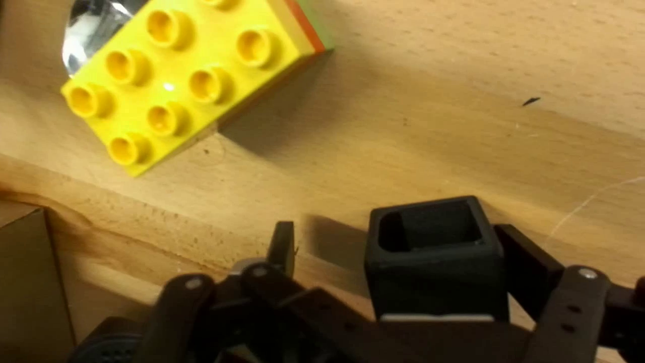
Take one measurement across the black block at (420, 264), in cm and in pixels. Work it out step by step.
Real size ≈ 4.5 cm
Edge pixels: (365, 270), (503, 257)
Apparent size = sqrt((503 - 365)^2 + (270 - 257)^2) = 139 px
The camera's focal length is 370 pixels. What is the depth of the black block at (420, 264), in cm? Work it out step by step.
Distance = focal length * real size / apparent size = 370 * 4.5 / 139 = 12.0 cm
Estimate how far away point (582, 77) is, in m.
0.13
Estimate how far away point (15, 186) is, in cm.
20.1
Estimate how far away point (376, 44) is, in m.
0.14
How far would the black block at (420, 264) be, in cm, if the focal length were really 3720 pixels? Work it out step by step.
Distance = focal length * real size / apparent size = 3720 * 4.5 / 139 = 120.4 cm
